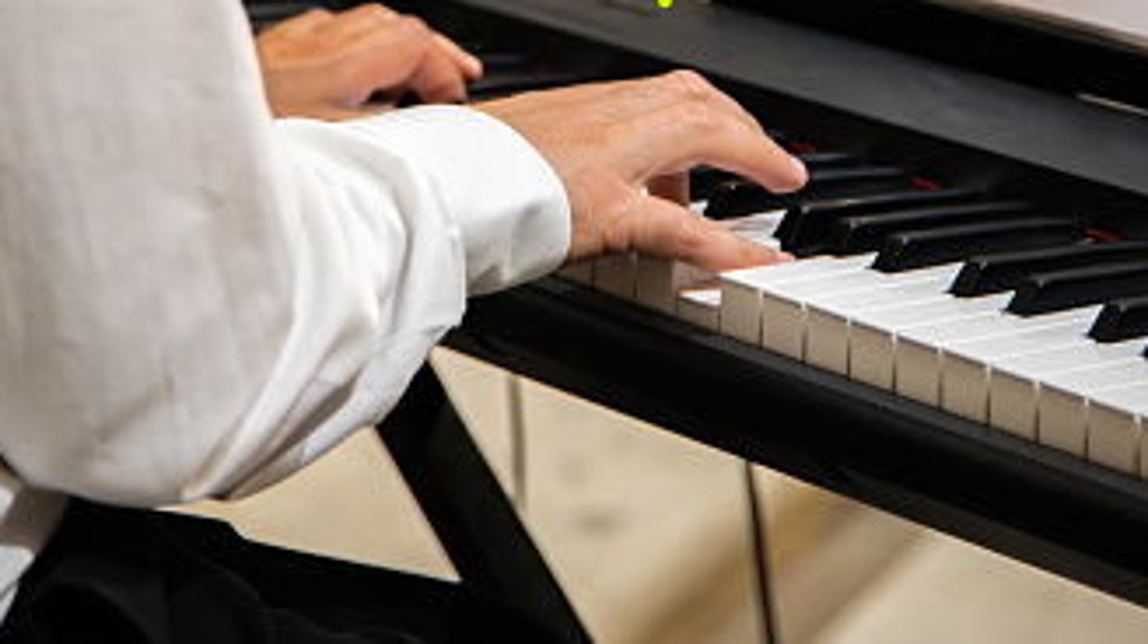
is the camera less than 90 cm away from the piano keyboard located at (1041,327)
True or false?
false
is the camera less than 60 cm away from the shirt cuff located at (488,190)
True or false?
false
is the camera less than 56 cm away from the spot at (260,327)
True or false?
false
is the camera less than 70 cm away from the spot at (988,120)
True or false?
false
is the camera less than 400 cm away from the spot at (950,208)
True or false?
true
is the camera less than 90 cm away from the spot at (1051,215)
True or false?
false
